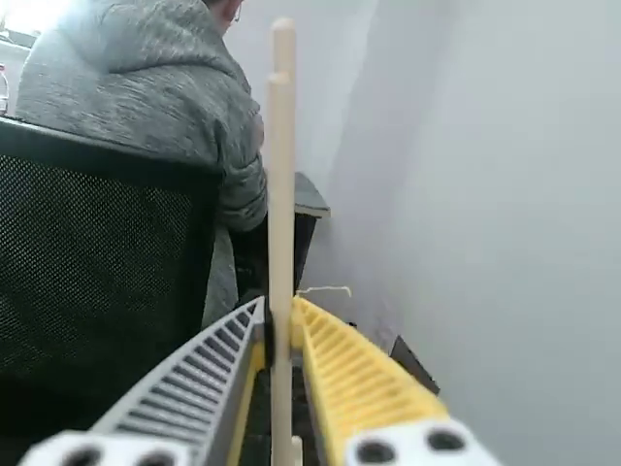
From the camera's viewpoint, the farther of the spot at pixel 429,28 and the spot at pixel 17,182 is the spot at pixel 429,28.
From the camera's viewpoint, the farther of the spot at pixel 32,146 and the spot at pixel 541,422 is the spot at pixel 541,422.
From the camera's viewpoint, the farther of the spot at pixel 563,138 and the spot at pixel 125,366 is the spot at pixel 563,138.
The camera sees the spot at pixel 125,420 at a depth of 8 cm.
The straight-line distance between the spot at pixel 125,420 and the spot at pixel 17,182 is 44 cm.
